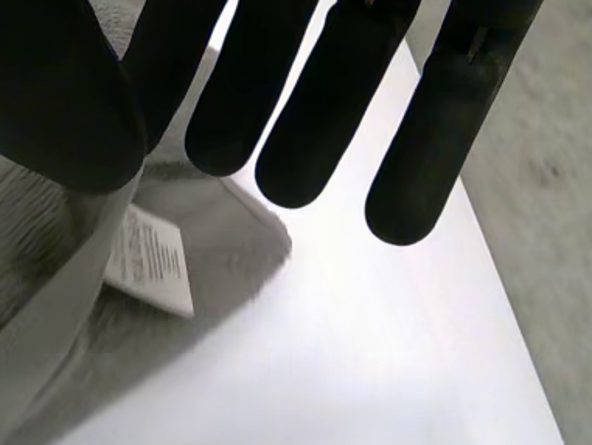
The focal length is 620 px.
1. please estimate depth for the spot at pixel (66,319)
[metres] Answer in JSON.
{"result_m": 0.224}
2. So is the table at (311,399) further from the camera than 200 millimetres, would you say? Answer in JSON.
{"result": true}
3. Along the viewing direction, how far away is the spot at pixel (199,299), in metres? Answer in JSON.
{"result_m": 0.284}
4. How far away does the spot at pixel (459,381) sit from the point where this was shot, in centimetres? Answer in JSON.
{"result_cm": 45.8}
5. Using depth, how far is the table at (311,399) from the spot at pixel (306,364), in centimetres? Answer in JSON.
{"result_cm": 1.8}
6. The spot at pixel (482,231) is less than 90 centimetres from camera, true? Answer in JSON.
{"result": true}
